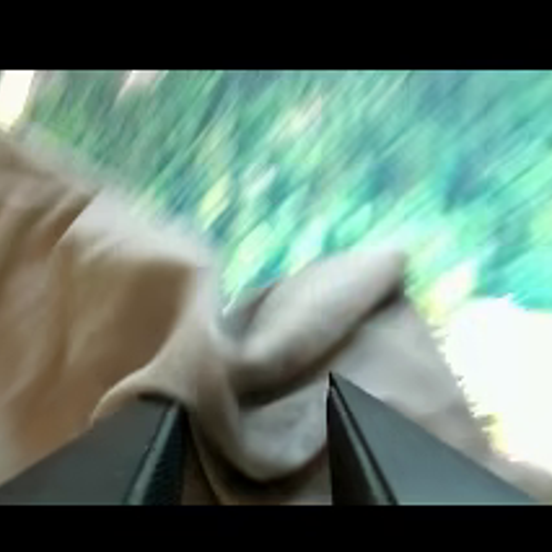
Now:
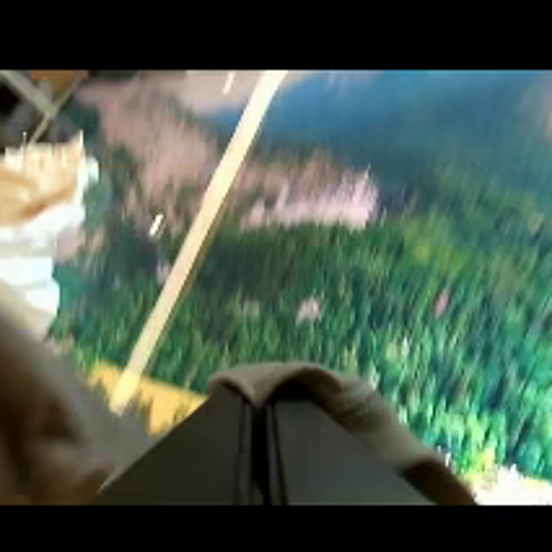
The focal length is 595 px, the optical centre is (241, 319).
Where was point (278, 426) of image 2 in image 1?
on the gripper
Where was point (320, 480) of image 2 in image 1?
on the gripper
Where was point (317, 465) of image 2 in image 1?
on the gripper
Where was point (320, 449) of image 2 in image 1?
on the gripper
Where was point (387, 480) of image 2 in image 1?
on the gripper
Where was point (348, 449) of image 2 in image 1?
on the gripper
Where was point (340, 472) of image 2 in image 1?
on the gripper
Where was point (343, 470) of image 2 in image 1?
on the gripper
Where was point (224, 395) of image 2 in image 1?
on the gripper
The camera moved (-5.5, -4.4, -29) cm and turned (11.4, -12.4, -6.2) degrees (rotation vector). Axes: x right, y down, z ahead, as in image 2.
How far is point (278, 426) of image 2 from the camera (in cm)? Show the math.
In image 1: it moves with the camera, so can't triangulate
Estimated depth ≈ 13.0 cm
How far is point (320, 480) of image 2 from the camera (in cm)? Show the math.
In image 1: it moves with the camera, so can't triangulate
Estimated depth ≈ 10.4 cm
